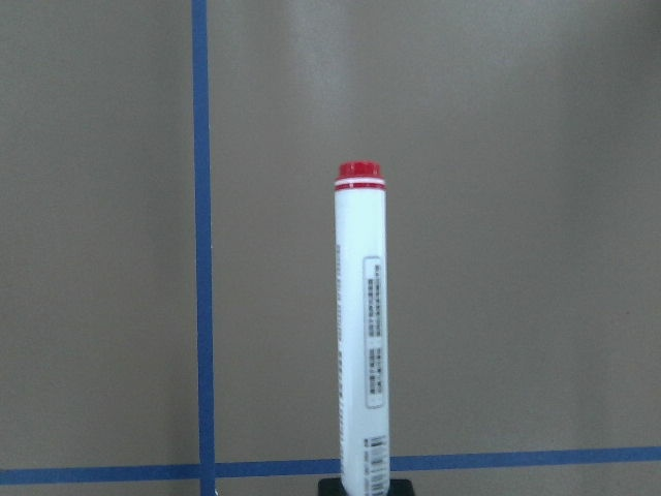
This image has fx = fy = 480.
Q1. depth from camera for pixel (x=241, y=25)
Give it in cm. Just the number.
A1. 32.4

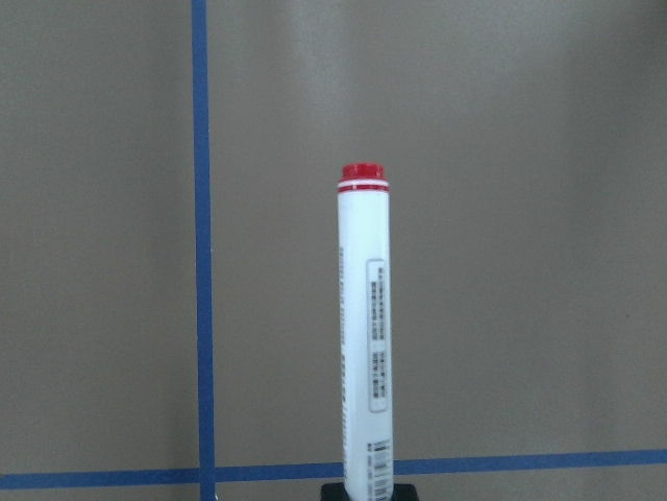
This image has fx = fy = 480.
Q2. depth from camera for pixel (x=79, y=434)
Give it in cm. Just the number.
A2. 32.0

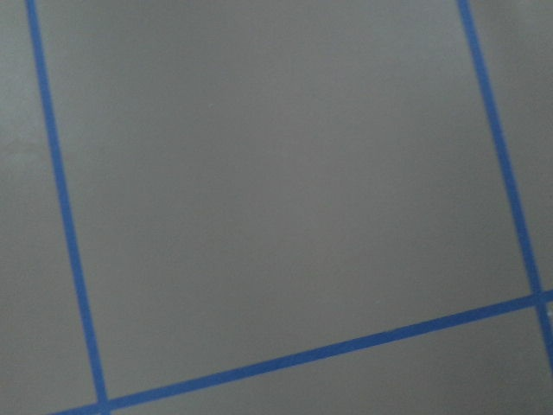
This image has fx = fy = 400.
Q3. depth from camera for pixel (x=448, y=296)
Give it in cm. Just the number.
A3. 35.7

